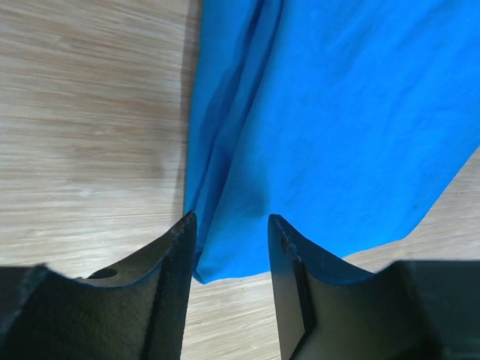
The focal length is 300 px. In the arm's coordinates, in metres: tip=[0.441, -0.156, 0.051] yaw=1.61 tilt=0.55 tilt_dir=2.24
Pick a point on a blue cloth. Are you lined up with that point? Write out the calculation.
Blue cloth: at (335, 115)
Going straight down, the gripper lands at: (225, 205)
Offset right in the image ≈ 0.072 m
Offset up in the image ≈ 0.037 m
Image right, in the arm's axes = (cos(yaw), sin(yaw)) = (cos(1.61), sin(1.61)) = (-0.039, 0.999)
Image up, in the arm's axes = (-sin(yaw), cos(yaw)) = (-0.999, -0.039)
Move = offset right × image right + offset up × image up = 0.072 × (-0.039, 0.999) + 0.037 × (-0.999, -0.039) = (-0.040, 0.070) m
New position = tip + move = (0.441, -0.156) + (-0.040, 0.070) = (0.401, -0.086) m
Distance to move = √((-0.040)² + 0.070²) = 0.081 m
Lined up (within 0.02 m)? 0.081 ≥ 0.02, so no
